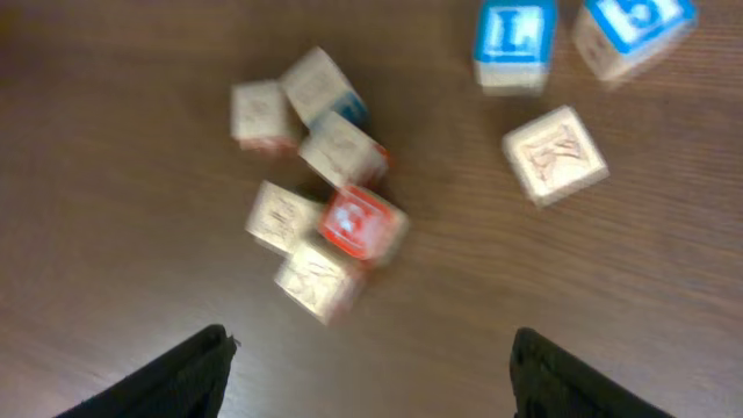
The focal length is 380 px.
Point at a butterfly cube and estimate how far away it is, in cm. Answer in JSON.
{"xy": [558, 164], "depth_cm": 16.4}
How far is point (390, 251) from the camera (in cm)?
21.7
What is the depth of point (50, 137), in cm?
31.4
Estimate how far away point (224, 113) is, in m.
0.259
